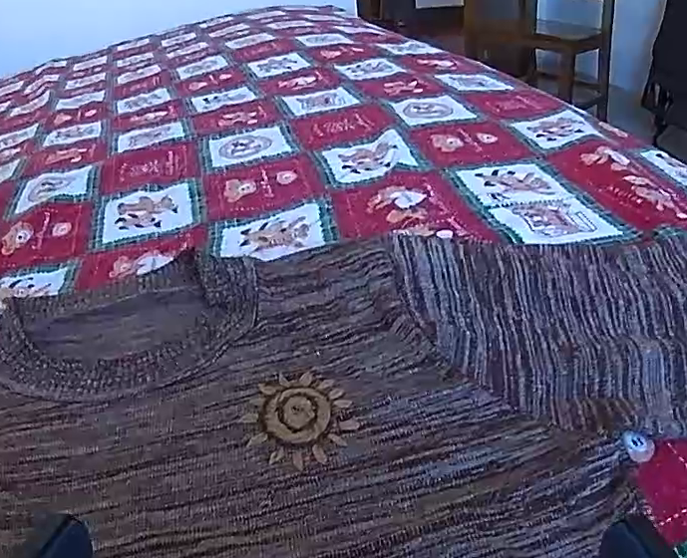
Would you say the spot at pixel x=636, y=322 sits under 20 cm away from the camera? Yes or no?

no

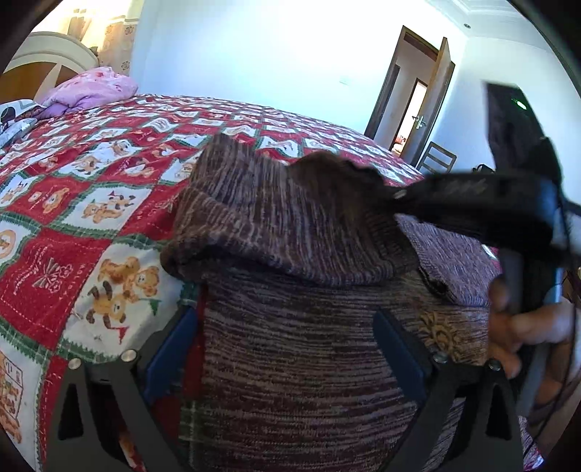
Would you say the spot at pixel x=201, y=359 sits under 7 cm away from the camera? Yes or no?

no

